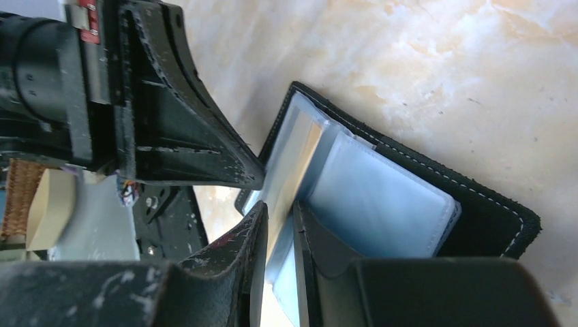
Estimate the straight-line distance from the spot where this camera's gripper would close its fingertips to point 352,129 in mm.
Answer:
54

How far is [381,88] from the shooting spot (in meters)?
0.158

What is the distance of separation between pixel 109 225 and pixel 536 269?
46.2 cm

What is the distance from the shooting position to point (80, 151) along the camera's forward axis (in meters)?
0.157

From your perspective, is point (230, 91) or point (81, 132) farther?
point (230, 91)

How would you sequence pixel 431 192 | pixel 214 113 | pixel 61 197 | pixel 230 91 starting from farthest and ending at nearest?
pixel 61 197
pixel 230 91
pixel 214 113
pixel 431 192

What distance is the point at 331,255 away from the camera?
80mm

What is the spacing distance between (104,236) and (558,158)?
492mm

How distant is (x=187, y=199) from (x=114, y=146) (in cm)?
11.9

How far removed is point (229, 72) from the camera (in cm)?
26.0

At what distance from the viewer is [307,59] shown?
0.197 meters

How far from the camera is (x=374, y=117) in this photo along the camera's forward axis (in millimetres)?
159

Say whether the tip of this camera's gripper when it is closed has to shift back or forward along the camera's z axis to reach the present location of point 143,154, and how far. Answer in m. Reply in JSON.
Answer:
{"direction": "forward", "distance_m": 0.025}

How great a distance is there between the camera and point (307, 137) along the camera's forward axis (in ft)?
0.489

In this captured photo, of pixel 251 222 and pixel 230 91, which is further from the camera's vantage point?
pixel 230 91

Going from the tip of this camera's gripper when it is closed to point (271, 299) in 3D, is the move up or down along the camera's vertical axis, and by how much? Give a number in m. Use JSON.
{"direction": "down", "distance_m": 0.069}

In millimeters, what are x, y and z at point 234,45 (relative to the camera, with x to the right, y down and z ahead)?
(-49, -105, 259)

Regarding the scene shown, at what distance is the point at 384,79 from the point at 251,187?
10.3cm

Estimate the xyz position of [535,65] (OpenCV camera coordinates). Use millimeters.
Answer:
(96, -39, 114)

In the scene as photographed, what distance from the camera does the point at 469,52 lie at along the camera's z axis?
13.0cm

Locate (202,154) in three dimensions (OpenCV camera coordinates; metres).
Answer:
(-0.054, -0.006, 0.182)

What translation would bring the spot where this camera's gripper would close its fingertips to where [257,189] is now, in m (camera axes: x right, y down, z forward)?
(-0.017, -0.005, 0.045)

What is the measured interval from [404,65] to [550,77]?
0.059m

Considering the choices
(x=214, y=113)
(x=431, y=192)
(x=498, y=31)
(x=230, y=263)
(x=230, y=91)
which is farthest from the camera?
(x=230, y=91)

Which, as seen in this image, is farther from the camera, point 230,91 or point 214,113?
point 230,91

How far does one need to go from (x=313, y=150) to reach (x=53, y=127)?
15.1cm

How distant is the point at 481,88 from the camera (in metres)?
0.125
